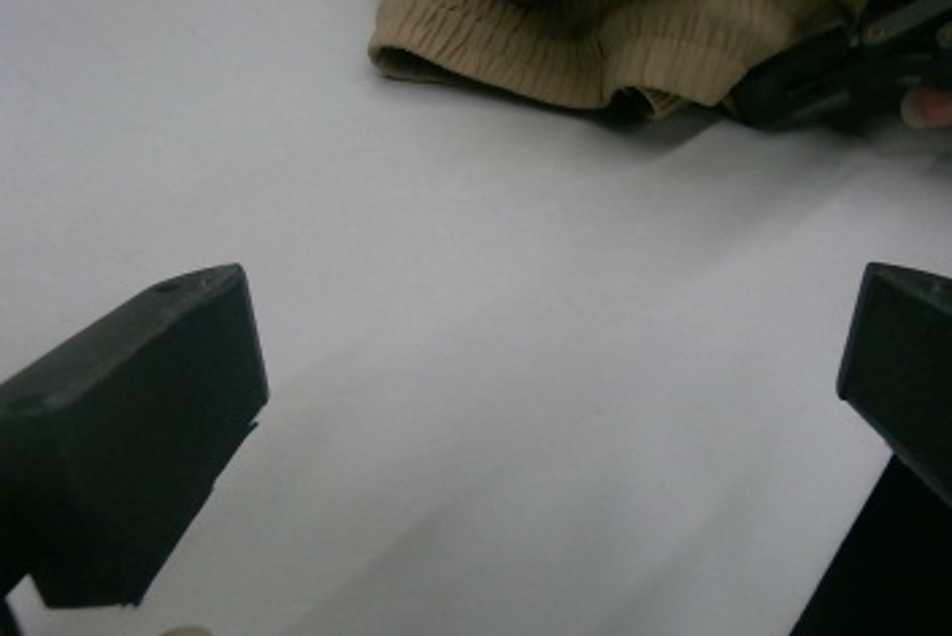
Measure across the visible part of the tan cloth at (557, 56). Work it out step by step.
Physical size: about 15.1 cm
Edges: (371, 56), (766, 56)
Size in pixels = 766 - 371 = 395 px
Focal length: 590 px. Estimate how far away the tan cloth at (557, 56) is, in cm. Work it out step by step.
Depth = focal length * physical size / size in pixels = 590 * 15.1 / 395 = 22.6 cm
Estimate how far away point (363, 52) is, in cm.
24.1
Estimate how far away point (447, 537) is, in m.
0.121
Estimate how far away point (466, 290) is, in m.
0.165
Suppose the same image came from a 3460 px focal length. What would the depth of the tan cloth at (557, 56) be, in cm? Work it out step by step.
Depth = focal length * physical size / size in pixels = 3460 * 15.1 / 395 = 132.3 cm
